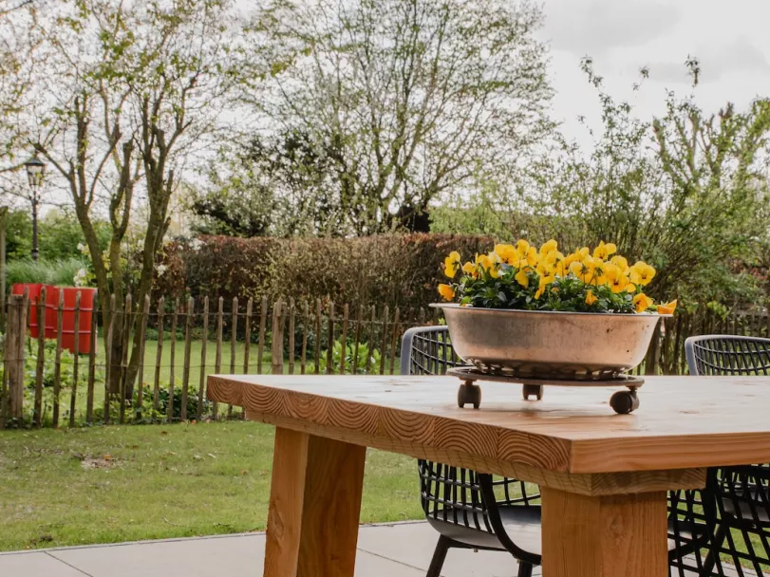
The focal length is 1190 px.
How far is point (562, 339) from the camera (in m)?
1.99
